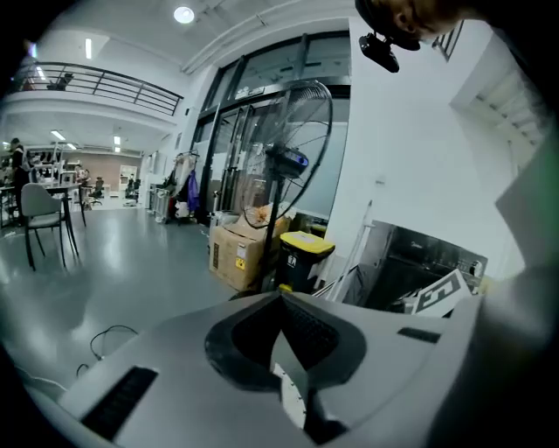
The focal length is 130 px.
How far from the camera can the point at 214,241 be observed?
1.128 m

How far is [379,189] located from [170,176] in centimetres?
392.0

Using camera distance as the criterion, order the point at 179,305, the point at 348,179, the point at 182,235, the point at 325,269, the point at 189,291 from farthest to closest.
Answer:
the point at 182,235 > the point at 325,269 > the point at 348,179 > the point at 189,291 > the point at 179,305

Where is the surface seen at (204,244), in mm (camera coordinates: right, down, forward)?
(-1065, 299, 1759)

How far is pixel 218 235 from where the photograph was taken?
108.9cm

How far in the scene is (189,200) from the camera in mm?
2228

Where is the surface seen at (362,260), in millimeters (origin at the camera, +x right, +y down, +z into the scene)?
(604, 260, 831)

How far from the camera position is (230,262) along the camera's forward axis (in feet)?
3.451

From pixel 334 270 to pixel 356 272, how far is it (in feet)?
0.766

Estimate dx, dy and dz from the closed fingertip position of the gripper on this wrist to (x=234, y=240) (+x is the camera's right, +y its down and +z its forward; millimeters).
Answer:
(-350, 74, 891)

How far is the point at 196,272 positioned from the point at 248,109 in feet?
8.414

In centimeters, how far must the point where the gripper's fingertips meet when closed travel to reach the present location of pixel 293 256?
98.2

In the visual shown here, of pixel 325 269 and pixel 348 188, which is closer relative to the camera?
pixel 348 188

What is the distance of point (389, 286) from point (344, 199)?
85.3 centimetres

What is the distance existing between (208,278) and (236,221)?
690 millimetres

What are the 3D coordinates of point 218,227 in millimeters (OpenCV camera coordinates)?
(-556, 28, 1172)

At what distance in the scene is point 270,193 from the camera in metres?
1.812

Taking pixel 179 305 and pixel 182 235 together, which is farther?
pixel 182 235

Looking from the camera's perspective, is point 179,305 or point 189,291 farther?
point 189,291

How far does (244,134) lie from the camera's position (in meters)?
1.944

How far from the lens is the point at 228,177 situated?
2.134m

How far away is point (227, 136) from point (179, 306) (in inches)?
106.64

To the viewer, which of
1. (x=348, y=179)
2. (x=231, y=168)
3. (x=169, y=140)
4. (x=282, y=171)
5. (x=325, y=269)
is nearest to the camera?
(x=282, y=171)

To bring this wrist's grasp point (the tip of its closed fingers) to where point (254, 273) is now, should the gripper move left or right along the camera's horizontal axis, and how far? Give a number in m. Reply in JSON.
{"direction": "left", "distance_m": 0.214}

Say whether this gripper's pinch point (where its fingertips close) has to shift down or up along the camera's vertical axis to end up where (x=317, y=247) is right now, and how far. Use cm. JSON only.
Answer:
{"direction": "down", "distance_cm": 12.4}

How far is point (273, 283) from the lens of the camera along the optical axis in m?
1.267

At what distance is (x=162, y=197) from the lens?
2072 mm
